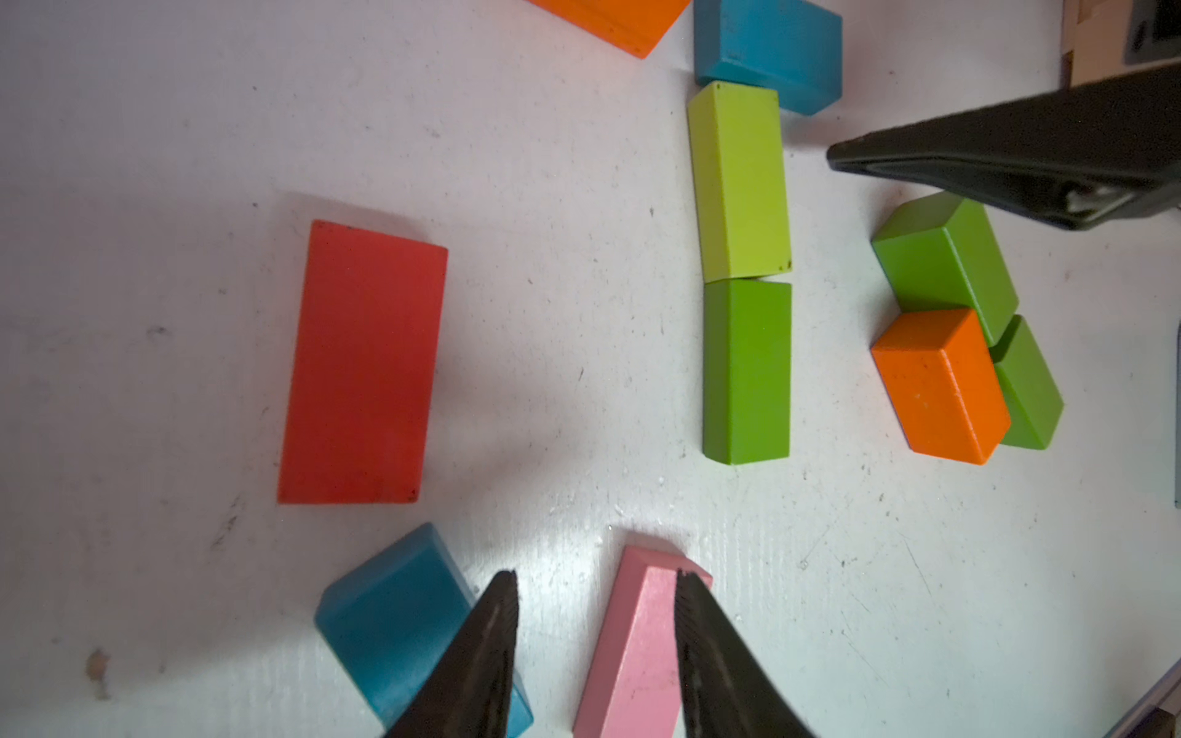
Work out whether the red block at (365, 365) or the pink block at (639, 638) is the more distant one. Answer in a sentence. Between the pink block at (639, 638) and the red block at (365, 365), the one that lies farther from the camera is the pink block.
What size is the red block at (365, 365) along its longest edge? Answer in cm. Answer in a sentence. The longest measurement of the red block at (365, 365) is around 6 cm.
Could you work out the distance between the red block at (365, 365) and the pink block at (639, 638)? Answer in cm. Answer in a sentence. The distance from the red block at (365, 365) to the pink block at (639, 638) is 11 cm.
